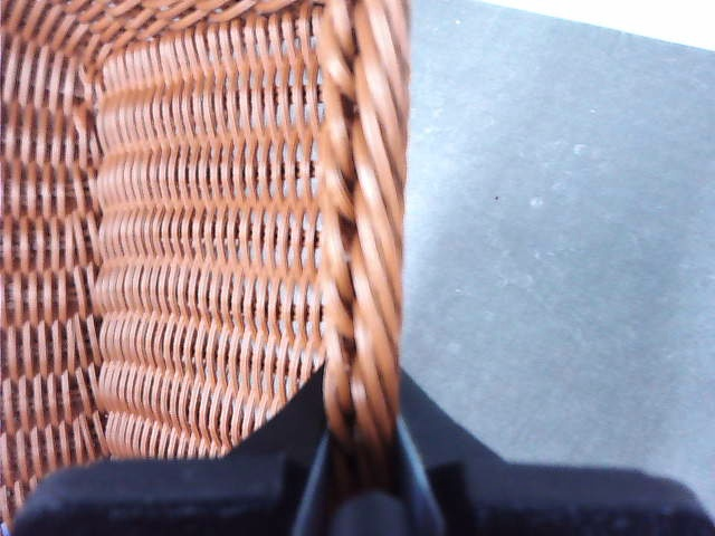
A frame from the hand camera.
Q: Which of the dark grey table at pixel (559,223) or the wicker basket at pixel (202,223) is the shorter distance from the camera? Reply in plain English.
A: Of the wicker basket at pixel (202,223) and the dark grey table at pixel (559,223), the one nearer the lens is the wicker basket.
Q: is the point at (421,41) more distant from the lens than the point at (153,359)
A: yes
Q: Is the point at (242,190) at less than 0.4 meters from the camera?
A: yes
